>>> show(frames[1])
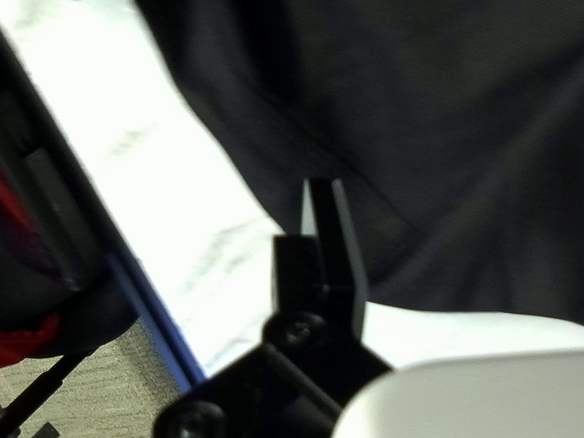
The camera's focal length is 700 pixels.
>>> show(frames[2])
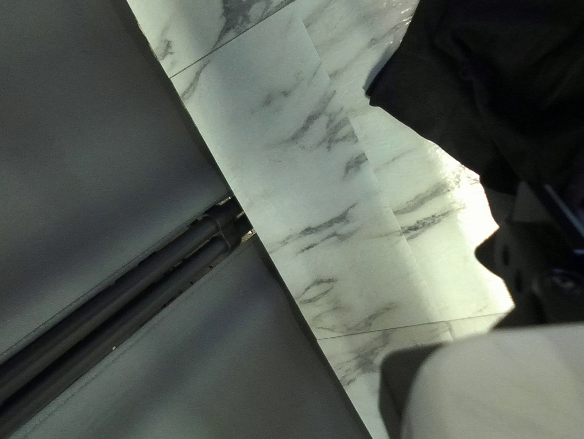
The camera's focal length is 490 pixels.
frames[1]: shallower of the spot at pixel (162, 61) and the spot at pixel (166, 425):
The spot at pixel (166, 425).
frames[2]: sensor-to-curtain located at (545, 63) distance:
30.0 cm.
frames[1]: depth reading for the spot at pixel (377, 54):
20.6 cm.
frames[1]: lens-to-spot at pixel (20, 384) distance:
202.7 cm.
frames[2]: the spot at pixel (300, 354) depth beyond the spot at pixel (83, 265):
15.0 cm.
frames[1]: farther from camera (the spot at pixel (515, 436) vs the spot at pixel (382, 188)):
The spot at pixel (382, 188).
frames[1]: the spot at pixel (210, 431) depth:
9.5 cm.
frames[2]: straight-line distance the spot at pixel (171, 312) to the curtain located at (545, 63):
36.3 cm.
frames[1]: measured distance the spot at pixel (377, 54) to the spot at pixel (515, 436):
15.0 cm.
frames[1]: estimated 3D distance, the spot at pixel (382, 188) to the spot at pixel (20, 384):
204.6 cm.
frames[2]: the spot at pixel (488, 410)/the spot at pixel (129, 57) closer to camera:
The spot at pixel (488, 410).
